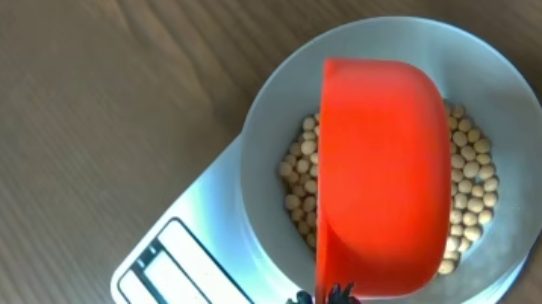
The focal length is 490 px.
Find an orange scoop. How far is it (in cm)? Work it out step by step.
Pixel: (385, 170)
Opposite edges: (319, 189), (449, 192)
Size in pixels = √((449 - 319)² + (192 - 189)²) = 130 px
Actual size ≈ 2.7 cm
Distance = focal length × actual size / size in pixels = 490 × 2.7 / 130 = 10.2 cm
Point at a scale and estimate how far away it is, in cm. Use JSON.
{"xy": [203, 291], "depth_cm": 25.9}
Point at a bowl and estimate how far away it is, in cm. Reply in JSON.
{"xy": [476, 77], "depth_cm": 20.2}
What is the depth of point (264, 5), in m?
0.312
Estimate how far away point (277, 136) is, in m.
0.222
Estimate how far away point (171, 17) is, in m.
0.325
